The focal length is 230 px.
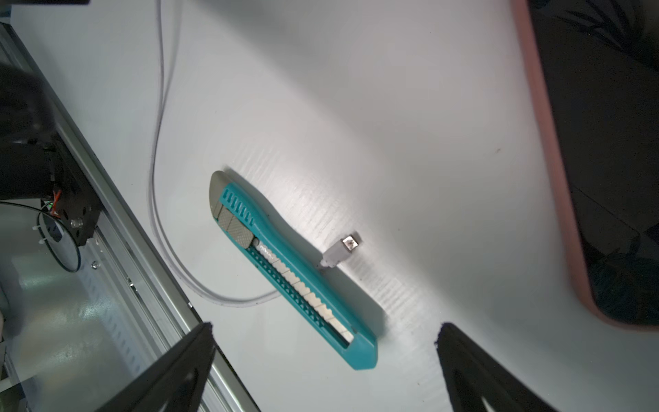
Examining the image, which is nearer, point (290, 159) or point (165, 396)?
point (165, 396)

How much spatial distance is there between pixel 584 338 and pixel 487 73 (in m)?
0.118

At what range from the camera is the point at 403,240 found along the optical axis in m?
0.131

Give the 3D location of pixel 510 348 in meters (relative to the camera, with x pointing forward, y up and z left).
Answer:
(0.113, -0.067, -0.092)

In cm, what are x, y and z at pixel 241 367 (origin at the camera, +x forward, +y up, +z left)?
(19.7, -13.1, 7.0)

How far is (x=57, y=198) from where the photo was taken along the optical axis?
29.2 centimetres

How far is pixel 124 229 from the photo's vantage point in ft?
0.829

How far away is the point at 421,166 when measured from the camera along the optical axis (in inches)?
4.84

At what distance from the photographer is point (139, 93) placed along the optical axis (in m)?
0.226

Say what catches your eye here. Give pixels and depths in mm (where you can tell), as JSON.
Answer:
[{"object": "teal utility knife", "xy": [292, 271], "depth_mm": 149}, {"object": "phone", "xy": [556, 171], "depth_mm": 96}, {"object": "charging cable", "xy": [338, 252]}]

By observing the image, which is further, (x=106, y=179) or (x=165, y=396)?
(x=106, y=179)

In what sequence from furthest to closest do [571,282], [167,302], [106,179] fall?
[106,179]
[167,302]
[571,282]

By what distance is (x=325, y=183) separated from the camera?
149 millimetres

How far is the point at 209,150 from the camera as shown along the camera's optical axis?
192 millimetres

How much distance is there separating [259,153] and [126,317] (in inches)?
10.26

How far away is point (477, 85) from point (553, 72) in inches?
1.02

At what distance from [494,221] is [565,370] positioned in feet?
0.225

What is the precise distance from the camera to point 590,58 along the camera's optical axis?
8.7cm
